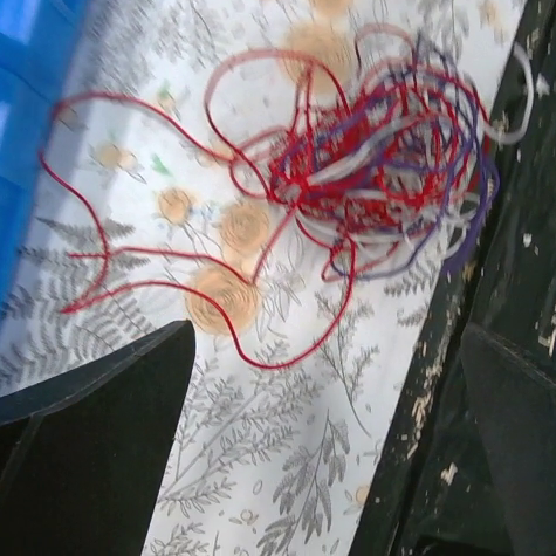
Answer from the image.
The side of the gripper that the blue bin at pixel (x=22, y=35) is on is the left.
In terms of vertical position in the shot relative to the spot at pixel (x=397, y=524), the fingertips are further up.
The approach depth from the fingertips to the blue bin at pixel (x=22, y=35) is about 117mm.
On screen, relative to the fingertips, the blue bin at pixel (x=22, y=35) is higher.
